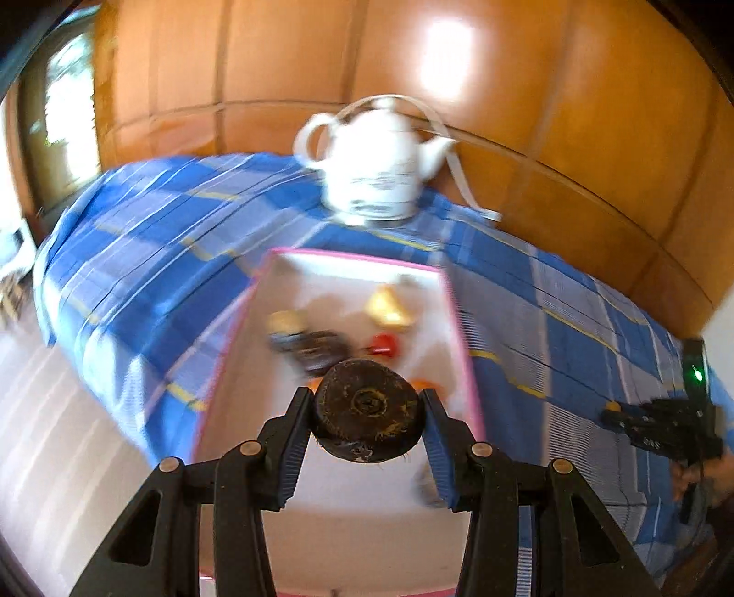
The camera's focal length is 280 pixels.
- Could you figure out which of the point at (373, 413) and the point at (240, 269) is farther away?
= point at (240, 269)
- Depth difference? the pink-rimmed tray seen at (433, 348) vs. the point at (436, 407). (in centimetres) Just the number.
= 16.2
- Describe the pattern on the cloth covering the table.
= It has a blue and white check pattern with thin yellow stripes.
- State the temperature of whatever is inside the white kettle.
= I can't tell the temperature of its contents from a photo.
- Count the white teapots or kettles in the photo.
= Just one.
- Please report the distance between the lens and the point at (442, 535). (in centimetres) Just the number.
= 14.7
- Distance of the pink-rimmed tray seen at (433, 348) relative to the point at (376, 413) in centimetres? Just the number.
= 17.0
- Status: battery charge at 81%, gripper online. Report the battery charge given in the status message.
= 81%
